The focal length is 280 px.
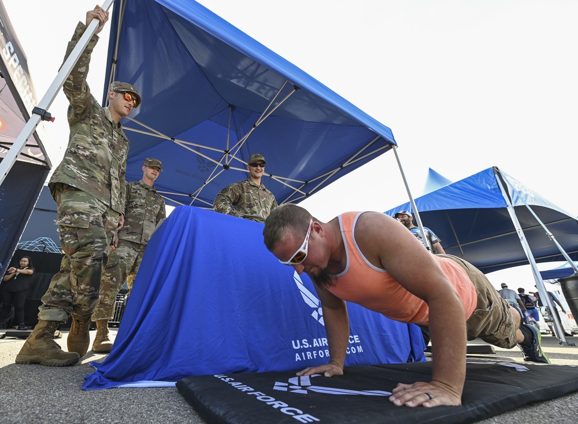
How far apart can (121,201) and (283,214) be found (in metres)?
1.67

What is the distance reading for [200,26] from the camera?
6.95 feet

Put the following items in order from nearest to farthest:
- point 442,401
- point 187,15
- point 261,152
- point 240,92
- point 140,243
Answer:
point 442,401 → point 187,15 → point 140,243 → point 240,92 → point 261,152

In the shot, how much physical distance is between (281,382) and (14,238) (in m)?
4.69

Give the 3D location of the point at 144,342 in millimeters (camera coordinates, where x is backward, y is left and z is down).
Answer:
(-1260, 658, 593)

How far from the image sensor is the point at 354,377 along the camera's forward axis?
1.16 m

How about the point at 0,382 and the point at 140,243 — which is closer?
the point at 0,382

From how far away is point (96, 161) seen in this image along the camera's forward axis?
182 centimetres

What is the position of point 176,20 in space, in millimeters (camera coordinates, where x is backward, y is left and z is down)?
(-2646, 1079, -1826)

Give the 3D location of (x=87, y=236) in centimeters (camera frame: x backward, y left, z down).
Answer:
(-164, 119, 14)

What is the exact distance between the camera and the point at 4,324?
4988mm

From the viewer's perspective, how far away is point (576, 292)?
4344mm

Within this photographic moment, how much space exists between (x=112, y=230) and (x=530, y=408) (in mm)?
2291

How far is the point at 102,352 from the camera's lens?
2.37 meters

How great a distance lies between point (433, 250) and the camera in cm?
364

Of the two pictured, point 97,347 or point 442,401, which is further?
point 97,347

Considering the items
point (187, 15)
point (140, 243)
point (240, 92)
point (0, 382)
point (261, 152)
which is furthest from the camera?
point (261, 152)

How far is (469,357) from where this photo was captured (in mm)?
2422

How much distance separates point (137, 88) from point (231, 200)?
5.96 ft

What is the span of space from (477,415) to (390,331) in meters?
1.19

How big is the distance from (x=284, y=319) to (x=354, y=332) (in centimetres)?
48

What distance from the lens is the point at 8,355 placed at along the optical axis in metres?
1.90

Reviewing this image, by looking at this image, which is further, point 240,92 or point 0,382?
point 240,92
